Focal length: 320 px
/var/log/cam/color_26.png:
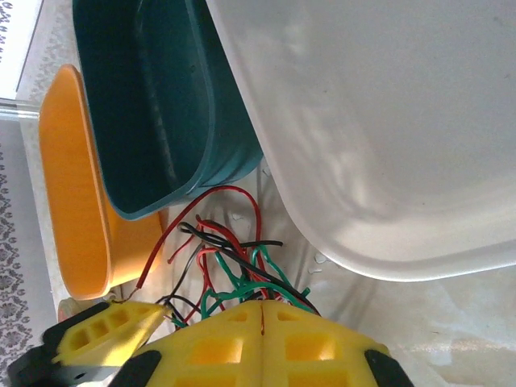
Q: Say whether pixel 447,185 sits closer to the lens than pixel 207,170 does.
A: Yes.
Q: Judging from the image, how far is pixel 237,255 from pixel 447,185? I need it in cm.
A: Close to 12.9 cm.
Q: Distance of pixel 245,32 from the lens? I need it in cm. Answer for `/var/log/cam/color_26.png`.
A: Its depth is about 16.0 cm.
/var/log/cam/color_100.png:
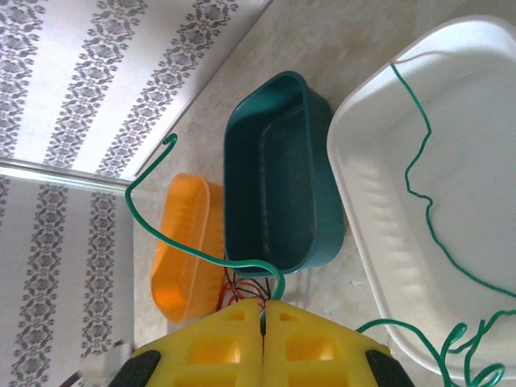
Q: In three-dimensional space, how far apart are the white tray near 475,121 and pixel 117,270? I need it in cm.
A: About 90.1 cm, straight-line.
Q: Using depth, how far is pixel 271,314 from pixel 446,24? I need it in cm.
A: I'd say 26.7 cm.
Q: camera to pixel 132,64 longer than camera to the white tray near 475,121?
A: Yes.
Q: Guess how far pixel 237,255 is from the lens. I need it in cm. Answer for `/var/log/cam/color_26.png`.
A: It's 21.1 cm away.
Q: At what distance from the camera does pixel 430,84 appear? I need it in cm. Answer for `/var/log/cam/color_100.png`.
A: It's 29.3 cm away.
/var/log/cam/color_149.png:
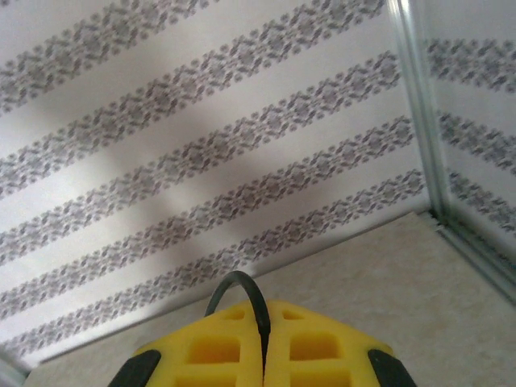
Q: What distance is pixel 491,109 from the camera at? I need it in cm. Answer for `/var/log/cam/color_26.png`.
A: The camera is 14.0 cm from pixel 491,109.
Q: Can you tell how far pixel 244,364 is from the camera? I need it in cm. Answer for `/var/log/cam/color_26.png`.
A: 5.9 cm from the camera.
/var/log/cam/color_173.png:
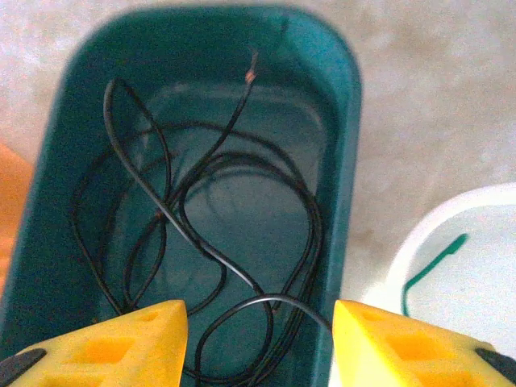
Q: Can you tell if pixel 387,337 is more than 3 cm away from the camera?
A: Yes.
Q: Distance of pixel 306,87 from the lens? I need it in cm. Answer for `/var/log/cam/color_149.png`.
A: The depth is 61.5 cm.
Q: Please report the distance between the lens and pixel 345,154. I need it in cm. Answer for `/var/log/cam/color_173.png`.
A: Approximately 13.6 cm.
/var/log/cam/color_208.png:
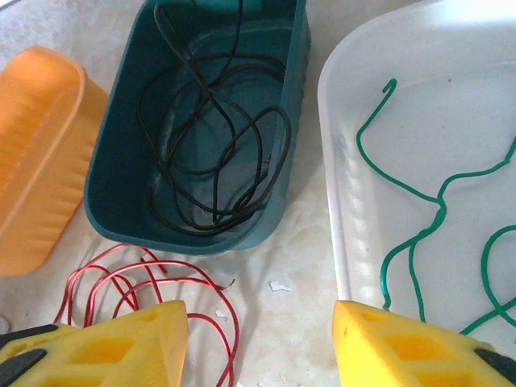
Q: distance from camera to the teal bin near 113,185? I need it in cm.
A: Roughly 26.8 cm from the viewpoint.
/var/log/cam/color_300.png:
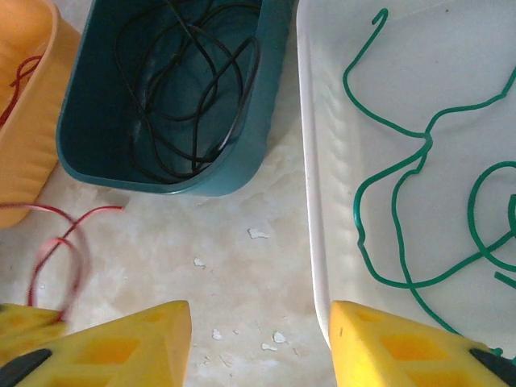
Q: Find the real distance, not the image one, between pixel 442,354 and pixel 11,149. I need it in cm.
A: Around 34.7 cm, point to point.
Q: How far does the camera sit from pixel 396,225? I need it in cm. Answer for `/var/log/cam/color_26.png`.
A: Maybe 16.5 cm.
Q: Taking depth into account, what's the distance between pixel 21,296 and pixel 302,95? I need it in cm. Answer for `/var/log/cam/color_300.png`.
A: I get 33.9 cm.
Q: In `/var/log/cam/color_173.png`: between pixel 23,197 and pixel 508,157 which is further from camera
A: Probably pixel 23,197.
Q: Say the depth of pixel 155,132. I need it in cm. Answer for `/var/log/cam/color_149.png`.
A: Maybe 63.4 cm.
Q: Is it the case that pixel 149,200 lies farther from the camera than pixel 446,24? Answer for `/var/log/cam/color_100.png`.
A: Yes.
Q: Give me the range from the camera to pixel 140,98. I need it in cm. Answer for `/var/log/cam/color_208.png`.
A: Somewhere near 29.0 cm.
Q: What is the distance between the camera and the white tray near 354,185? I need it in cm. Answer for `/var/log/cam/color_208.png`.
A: Somewhere near 22.9 cm.
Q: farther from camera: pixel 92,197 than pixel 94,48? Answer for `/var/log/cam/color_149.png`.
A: Yes.
